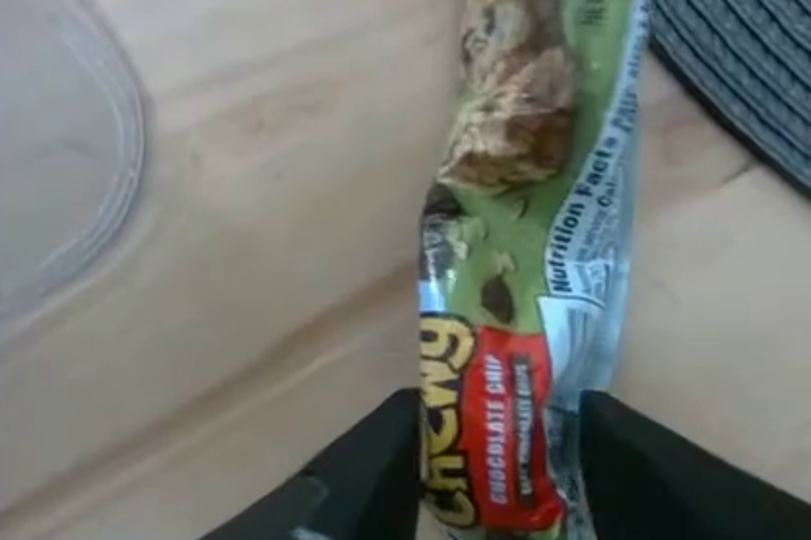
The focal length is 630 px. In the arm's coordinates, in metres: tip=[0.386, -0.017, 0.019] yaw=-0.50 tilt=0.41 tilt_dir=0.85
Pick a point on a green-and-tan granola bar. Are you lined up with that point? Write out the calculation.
Green-and-tan granola bar: at (526, 284)
Where the gripper would land: (502, 416)
Offset right in the picture ≈ 0.002 m
Offset up in the picture ≈ 0.022 m
Picture right, in the arm's axes = (cos(yaw), sin(yaw)) = (cos(-0.50), sin(-0.50)) = (0.878, -0.479)
Picture up, in the arm's axes = (-sin(yaw), cos(yaw)) = (0.479, 0.878)
Move = offset right · picture right + offset up · picture up = 0.002 · (0.878, -0.479) + 0.022 · (0.479, 0.878) = (0.012, 0.018) m
Goal = tip + move = (0.386, -0.017) + (0.012, 0.018) = (0.398, 0.001) m
Length of the move = √(0.012² + 0.018²) = 0.022 m
Lined up (within 0.02 m)? 0.022 ≥ 0.02, so no
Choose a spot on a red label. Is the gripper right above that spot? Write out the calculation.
Red label: at (501, 476)
Where the gripper would land: (502, 416)
Offset right in the picture ≈ -0.003 m
Offset up in the picture ≈ -0.007 m
Picture right, in the arm's axes = (cos(yaw), sin(yaw)) = (cos(-0.50), sin(-0.50)) = (0.878, -0.479)
Picture up, in the arm's axes = (-sin(yaw), cos(yaw)) = (0.479, 0.878)
Move = offset right · picture right + offset up · picture up = -0.003 · (0.878, -0.479) + (-0.007) · (0.479, 0.878) = (-0.006, -0.005) m
Goal = tip + move = (0.386, -0.017) + (-0.006, -0.005) = (0.380, -0.022) m
Length of the move = √((-0.006)² + (-0.005)²) = 0.008 m
Lined up (within 0.02 m)? 0.008 < 0.02, so yes
